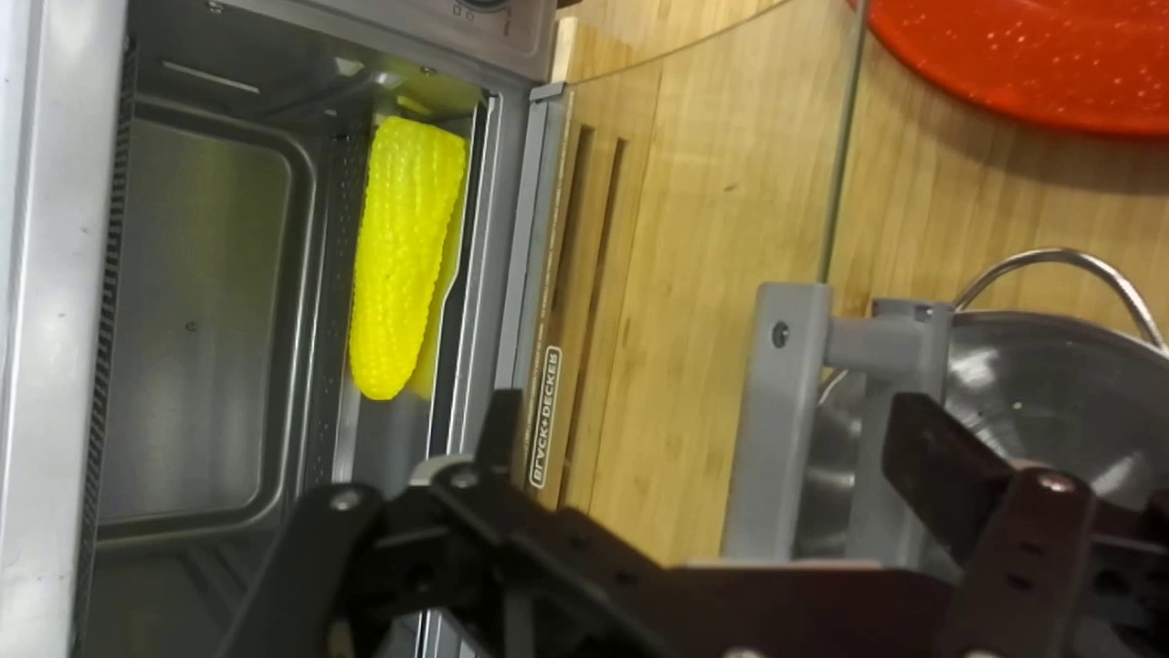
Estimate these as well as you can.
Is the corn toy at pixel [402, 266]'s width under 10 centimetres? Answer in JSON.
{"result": true}
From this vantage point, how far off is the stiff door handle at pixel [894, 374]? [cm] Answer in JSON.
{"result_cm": 18.7}
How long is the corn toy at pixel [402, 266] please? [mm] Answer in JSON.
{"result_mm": 159}
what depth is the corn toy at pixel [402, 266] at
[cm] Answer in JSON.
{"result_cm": 36.1}
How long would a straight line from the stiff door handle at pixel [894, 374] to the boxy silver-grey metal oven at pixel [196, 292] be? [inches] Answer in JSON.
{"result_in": 17.9}
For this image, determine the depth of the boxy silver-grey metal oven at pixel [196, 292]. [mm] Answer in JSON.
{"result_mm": 468}
